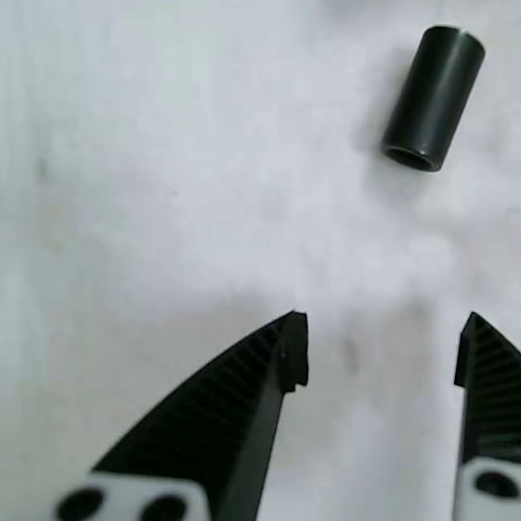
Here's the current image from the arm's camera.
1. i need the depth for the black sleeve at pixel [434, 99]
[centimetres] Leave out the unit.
12.9
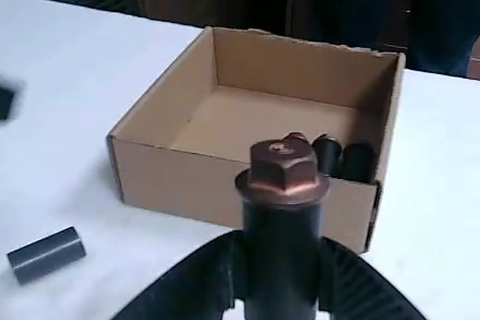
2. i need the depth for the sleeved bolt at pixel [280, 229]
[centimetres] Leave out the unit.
11.5
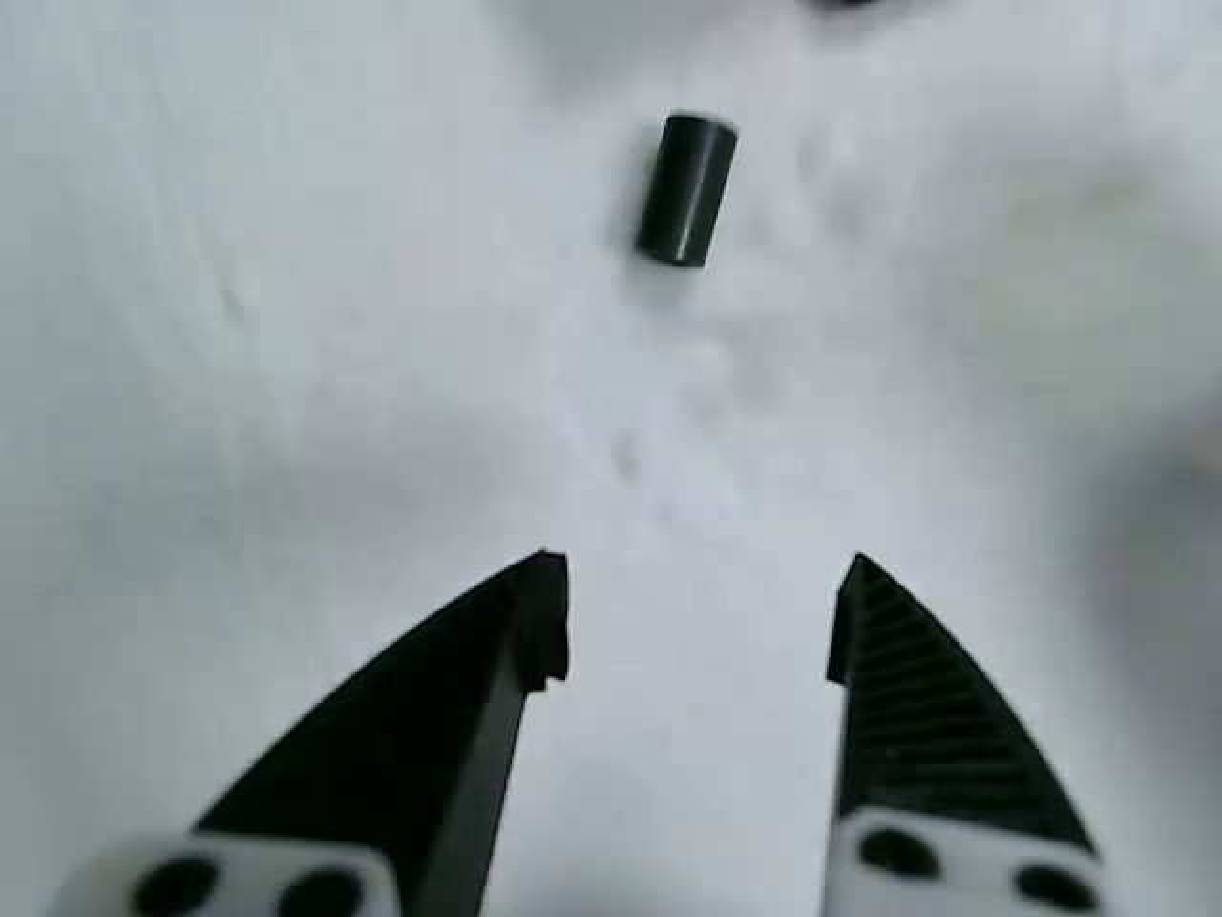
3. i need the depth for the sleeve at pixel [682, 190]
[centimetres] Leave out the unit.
21.3
